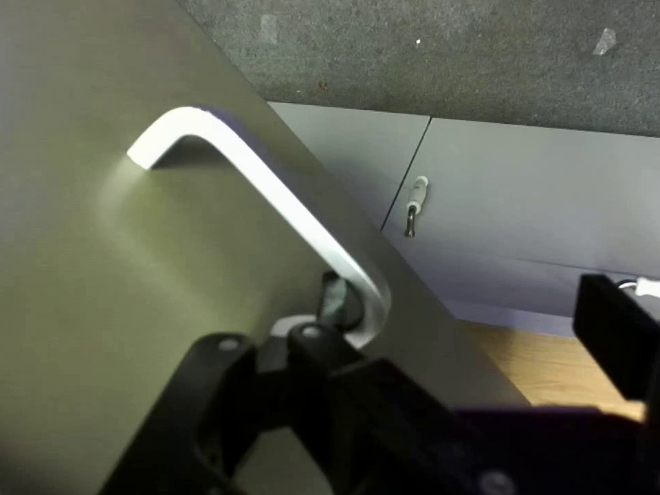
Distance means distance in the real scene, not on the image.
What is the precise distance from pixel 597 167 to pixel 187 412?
90.7 cm

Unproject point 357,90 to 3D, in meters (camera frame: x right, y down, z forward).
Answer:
(0.072, -0.413, 1.325)

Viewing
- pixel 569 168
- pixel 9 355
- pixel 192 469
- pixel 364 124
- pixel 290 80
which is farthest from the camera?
pixel 290 80

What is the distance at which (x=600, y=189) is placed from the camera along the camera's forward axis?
0.740 metres

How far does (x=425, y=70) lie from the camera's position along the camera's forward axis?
1254 mm

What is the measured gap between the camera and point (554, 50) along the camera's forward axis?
1.153m

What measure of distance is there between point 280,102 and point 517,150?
28.16 inches

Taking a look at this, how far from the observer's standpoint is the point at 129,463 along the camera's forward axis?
0.082m

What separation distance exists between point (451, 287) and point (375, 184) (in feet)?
0.905

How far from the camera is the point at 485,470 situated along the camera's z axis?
70mm

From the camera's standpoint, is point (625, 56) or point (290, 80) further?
point (290, 80)

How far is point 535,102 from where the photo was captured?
1.215 metres

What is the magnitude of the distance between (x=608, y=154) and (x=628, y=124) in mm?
352

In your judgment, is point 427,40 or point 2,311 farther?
point 427,40

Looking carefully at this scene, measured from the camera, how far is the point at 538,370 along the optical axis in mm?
416

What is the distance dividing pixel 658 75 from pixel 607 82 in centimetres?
10.8

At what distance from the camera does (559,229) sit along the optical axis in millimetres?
603

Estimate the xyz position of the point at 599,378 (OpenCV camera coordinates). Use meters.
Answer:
(0.222, 0.108, 0.403)

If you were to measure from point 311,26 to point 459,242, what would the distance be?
915mm

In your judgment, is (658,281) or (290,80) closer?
(658,281)

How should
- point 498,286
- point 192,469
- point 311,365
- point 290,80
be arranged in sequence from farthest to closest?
1. point 290,80
2. point 498,286
3. point 311,365
4. point 192,469

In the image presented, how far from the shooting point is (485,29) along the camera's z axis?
3.852 feet

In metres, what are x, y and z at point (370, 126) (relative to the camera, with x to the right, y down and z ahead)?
(0.088, -0.259, 1.077)
